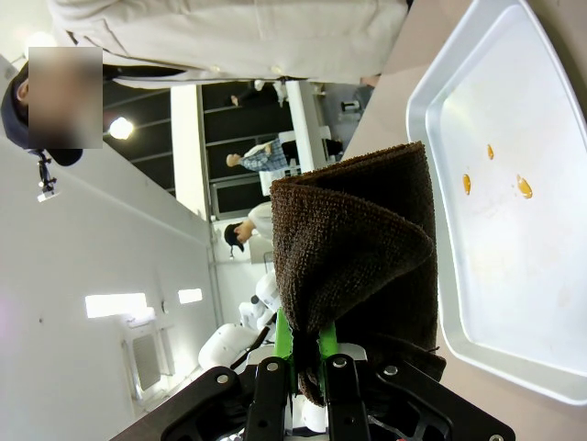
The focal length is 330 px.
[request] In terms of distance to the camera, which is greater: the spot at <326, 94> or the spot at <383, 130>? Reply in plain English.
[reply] Out of the spot at <326, 94> and the spot at <383, 130>, the one further from the camera is the spot at <326, 94>.
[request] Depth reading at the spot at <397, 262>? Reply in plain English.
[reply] The spot at <397, 262> is at a depth of 11.8 centimetres.
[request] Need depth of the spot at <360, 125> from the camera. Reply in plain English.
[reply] In this image, the depth of the spot at <360, 125> is roughly 78.8 centimetres.
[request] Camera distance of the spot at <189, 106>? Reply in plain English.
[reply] The camera sees the spot at <189, 106> at a depth of 539.0 centimetres.
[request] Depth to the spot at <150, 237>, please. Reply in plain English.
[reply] In camera coordinates, the spot at <150, 237> has a depth of 350.7 centimetres.
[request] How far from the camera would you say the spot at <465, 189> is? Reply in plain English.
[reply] In camera coordinates, the spot at <465, 189> has a depth of 37.4 centimetres.
